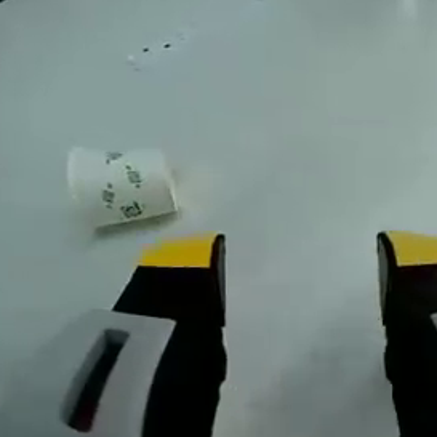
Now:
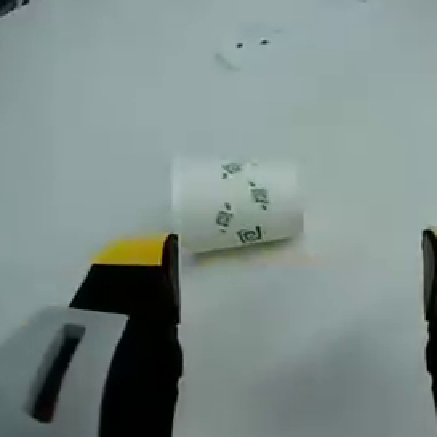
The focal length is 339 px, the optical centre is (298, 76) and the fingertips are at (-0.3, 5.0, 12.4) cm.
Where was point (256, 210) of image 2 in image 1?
[132, 189]
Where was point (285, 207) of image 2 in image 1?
[157, 185]
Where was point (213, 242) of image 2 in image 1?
[104, 217]
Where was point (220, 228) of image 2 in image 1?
[106, 204]
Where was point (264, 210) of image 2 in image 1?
[139, 188]
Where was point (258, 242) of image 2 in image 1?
[142, 217]
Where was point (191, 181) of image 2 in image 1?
[82, 166]
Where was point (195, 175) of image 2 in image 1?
[85, 161]
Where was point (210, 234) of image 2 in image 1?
[101, 210]
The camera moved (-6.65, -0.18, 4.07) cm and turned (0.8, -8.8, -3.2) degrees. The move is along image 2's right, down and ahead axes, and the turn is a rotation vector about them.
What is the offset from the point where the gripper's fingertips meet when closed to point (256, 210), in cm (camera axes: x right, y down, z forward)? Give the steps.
Same point in image 1: (132, 189)
Lens distortion: too large to triangulate
Depth ≈ 19.8 cm
Right of the camera ≈ -2.6 cm
Down from the camera ≈ 8.3 cm
From the fingertips = (right, down, depth) − fingertips = (-2.6, 8.3, 19.8) − (-0.3, 5.0, 12.4) = (-2.3, 3.3, 7.4) cm
Would closing now pinch that exact spot? no
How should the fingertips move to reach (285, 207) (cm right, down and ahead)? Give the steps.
Same point in image 1: (157, 185)
Lens distortion: too large to triangulate
Depth ≈ 20.6 cm
Right of the camera ≈ -0.8 cm
Down from the camera ≈ 8.4 cm
From the fingertips = (right, down, depth) − fingertips = (-0.8, 8.4, 20.6) − (-0.3, 5.0, 12.4) = (-0.5, 3.4, 8.2) cm
Would closing now pinch that exact spot? no
